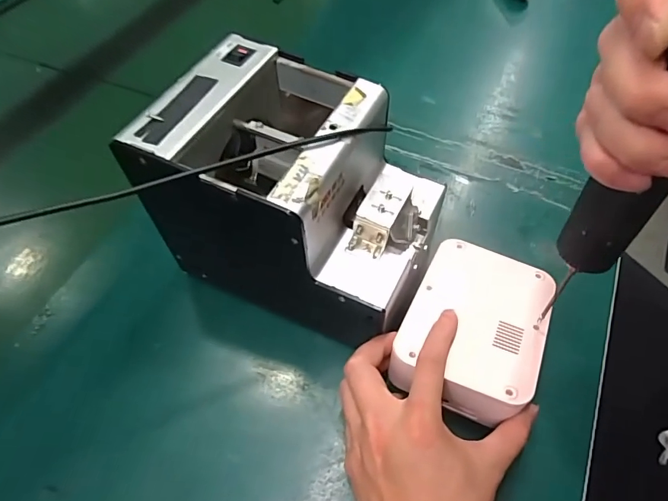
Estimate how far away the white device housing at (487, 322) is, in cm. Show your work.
Edge pixels: (510, 257), (447, 408)
True span ≈ 12.2 cm
Apparent span = √((510 - 447)² + (408 - 257)²) = 164 px
Focal length ≈ 440 px
Distance = focal length × true span / apparent span = 440 × 12.2 / 164 = 32.7 cm
